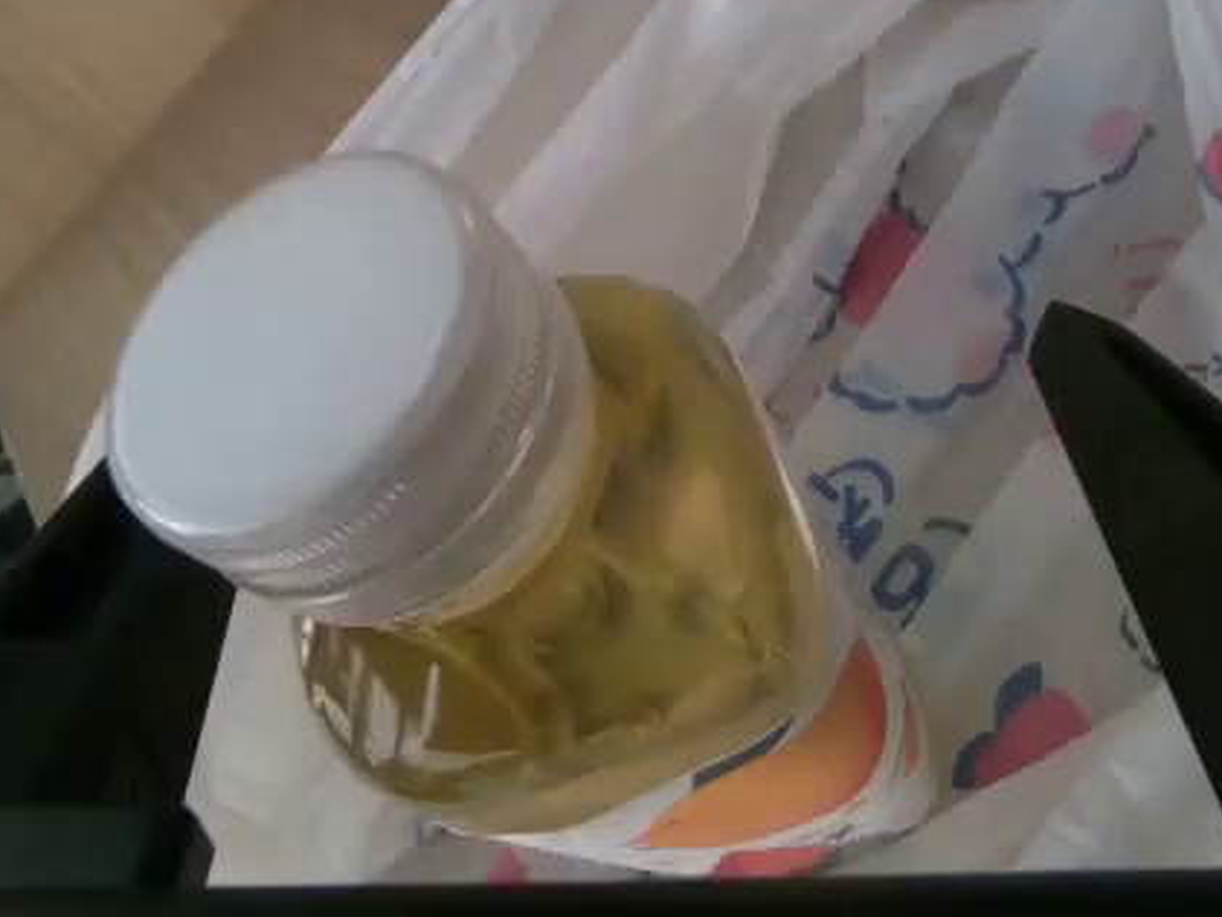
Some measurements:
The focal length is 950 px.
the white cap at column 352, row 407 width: 3.3cm.
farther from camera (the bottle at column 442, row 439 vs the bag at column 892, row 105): The bag.
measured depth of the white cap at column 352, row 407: 6.8cm.
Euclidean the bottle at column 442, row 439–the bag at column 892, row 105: 24.2cm.
